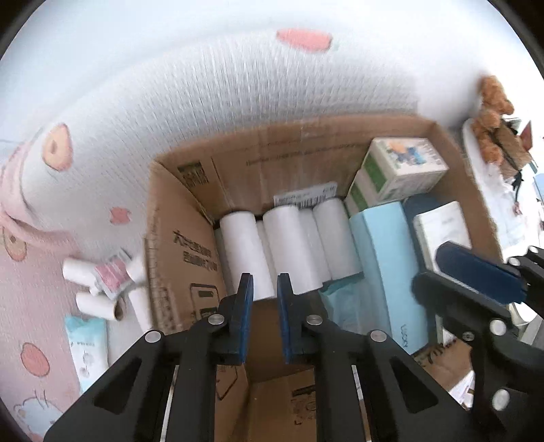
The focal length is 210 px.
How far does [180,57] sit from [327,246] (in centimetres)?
26.7

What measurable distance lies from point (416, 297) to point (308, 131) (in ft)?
0.63

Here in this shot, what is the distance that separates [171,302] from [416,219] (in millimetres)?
227

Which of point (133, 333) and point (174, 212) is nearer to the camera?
point (174, 212)

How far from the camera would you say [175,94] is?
0.481ft

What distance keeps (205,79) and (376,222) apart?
207mm

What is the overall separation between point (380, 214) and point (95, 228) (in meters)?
0.43

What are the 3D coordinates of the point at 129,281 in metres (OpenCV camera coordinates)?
(-0.245, 0.098, 0.302)

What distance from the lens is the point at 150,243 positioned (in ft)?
0.40

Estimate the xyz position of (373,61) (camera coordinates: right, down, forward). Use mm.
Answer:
(108, -169, 145)

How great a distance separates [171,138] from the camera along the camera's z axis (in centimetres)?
18.1

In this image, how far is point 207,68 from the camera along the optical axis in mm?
140

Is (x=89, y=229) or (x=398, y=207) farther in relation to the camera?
(x=89, y=229)

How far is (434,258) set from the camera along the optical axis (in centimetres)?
15.4

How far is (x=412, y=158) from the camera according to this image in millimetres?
179

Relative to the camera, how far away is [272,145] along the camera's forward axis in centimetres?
18.0

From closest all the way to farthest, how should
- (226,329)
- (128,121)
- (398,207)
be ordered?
(226,329), (128,121), (398,207)

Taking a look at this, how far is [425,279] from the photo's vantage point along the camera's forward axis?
151 mm

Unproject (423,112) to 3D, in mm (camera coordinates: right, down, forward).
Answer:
(204, -149, 188)

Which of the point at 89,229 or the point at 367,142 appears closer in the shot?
the point at 367,142

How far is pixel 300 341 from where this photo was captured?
0.228ft

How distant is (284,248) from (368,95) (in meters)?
0.20

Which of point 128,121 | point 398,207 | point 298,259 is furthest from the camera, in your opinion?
point 298,259
